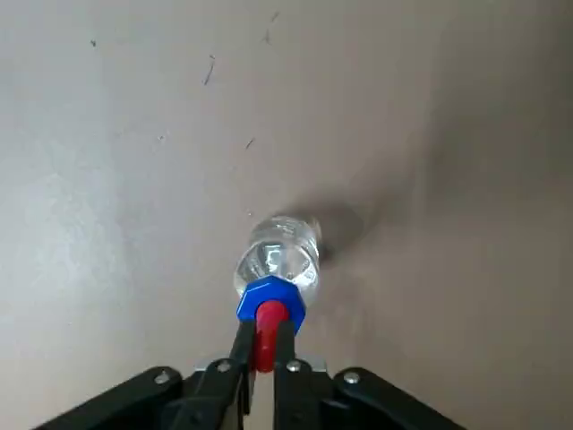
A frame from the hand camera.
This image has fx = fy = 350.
gripper translation to the dropper bottle @ (277, 261): right: 0.2 cm, up: 2.1 cm, forward: 5.9 cm
